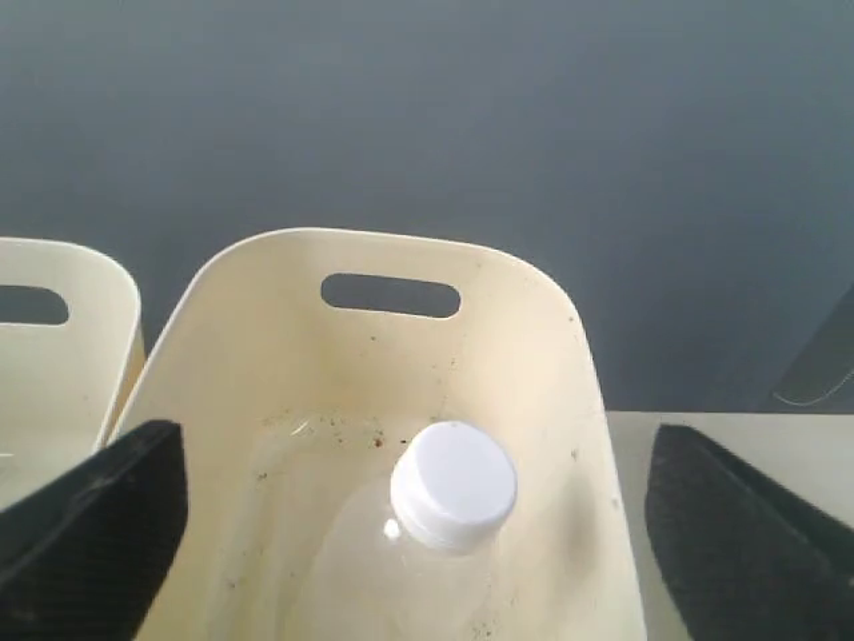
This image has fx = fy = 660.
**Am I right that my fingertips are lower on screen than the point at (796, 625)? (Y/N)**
N

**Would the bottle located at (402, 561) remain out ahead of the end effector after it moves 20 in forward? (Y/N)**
N

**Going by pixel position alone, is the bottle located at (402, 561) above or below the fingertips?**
below

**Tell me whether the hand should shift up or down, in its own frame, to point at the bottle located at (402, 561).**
down

